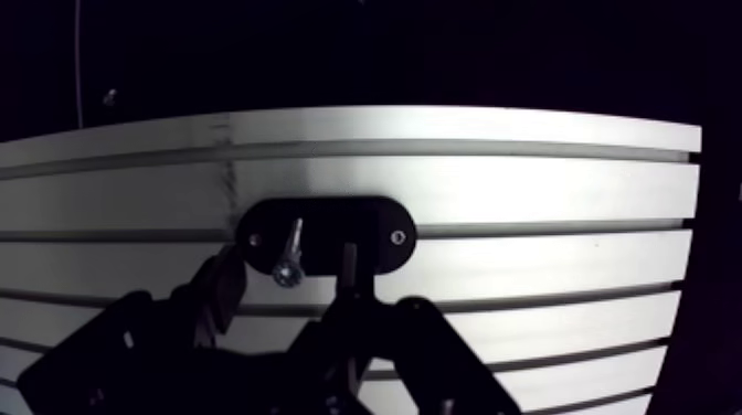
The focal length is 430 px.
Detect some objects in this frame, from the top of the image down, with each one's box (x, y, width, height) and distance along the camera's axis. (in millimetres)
black oval plate: [236, 196, 181, 80], 239 mm
metal bolt: [273, 219, 32, 69], 199 mm

